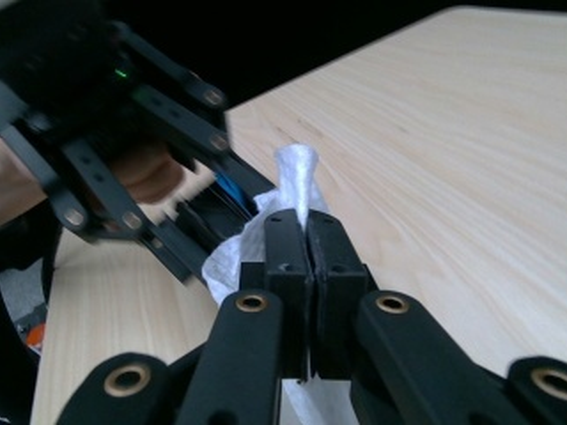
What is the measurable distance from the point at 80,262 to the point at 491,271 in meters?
0.323

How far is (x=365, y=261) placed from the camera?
25.0 cm

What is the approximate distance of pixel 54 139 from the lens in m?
0.150

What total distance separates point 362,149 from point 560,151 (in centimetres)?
14.2

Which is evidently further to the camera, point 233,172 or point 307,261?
point 233,172

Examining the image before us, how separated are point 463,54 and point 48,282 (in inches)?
19.27

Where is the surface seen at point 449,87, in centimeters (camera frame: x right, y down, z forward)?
(16.3, -12.4, 39.1)

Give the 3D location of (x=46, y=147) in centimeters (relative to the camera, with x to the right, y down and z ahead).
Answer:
(-9.9, -2.7, 15.5)

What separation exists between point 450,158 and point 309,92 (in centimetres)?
22.8

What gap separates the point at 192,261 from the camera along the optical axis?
133 mm

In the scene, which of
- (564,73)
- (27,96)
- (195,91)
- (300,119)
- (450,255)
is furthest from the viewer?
(300,119)

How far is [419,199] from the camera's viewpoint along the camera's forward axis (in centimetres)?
28.0

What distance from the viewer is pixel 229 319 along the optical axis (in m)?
0.064

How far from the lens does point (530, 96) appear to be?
0.338 m

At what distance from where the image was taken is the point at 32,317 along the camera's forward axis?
122.9cm

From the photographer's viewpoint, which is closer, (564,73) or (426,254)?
(426,254)

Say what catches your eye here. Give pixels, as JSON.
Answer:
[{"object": "wipe", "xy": [296, 177]}]

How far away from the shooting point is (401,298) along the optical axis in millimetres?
71
